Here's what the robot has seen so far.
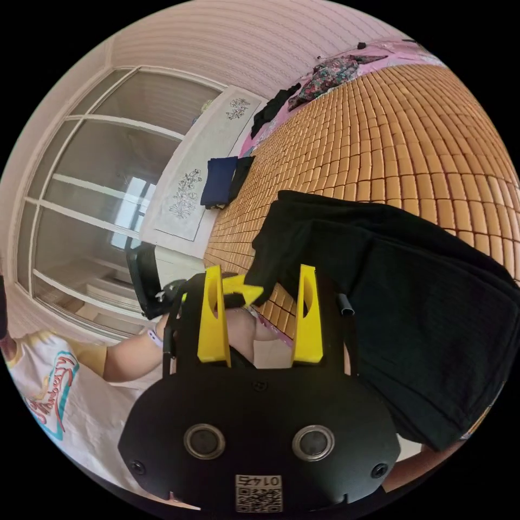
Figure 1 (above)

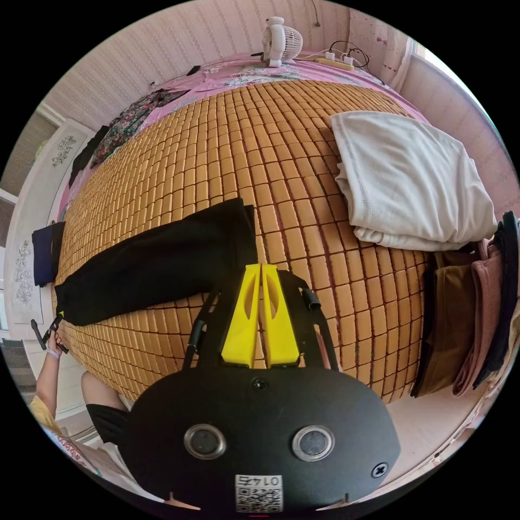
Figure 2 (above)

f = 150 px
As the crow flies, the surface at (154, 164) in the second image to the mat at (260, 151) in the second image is 250mm.
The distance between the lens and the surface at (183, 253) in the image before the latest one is 1158mm.
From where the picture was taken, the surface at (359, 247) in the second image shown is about 171mm away.
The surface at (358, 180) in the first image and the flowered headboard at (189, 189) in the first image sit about 1153mm from each other.
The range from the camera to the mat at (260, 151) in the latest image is 216mm.
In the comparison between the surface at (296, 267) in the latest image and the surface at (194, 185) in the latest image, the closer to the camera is the surface at (296, 267) in the latest image.
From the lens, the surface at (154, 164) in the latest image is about 253mm away.
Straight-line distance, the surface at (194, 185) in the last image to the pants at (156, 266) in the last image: 145mm.
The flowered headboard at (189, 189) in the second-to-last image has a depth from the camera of 999mm.
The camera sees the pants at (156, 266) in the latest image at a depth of 200mm.
